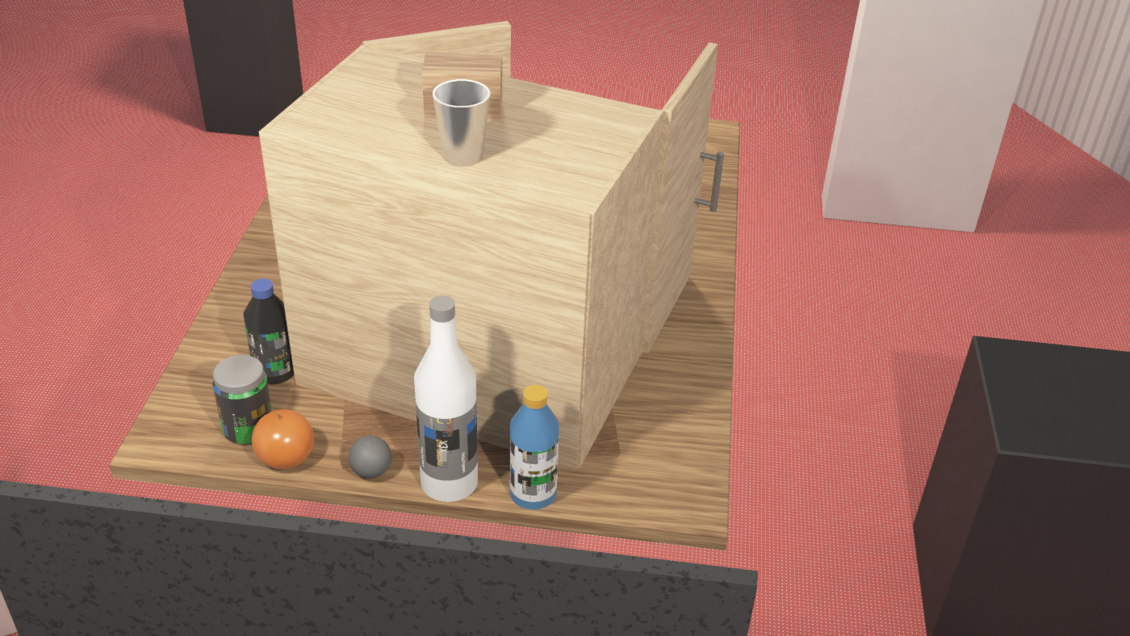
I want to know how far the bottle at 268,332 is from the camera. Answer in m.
Around 1.69 m.
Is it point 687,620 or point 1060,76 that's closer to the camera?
point 687,620
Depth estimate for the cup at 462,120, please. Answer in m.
It's about 1.40 m away.
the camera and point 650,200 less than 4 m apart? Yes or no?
yes
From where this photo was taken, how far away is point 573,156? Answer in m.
Point 573,156 sits about 1.47 m away.
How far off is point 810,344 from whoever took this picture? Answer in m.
About 3.14 m from the camera.
